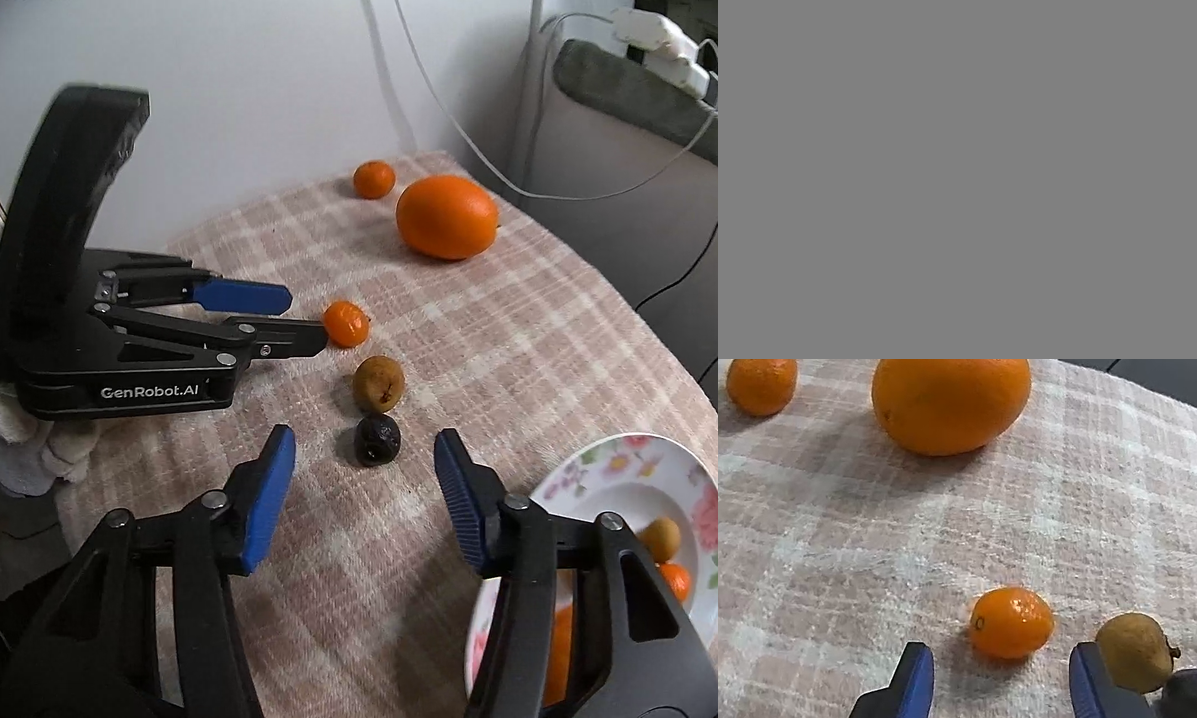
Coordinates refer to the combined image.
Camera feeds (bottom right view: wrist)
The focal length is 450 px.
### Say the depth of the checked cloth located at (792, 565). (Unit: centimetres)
15.1 cm or so.

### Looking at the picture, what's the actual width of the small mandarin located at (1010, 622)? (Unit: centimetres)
2.8 cm wide.

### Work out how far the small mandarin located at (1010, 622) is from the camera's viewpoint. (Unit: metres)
Roughly 0.138 m.

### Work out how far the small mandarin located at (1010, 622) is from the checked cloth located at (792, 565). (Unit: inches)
Around 3.2 in, point to point.

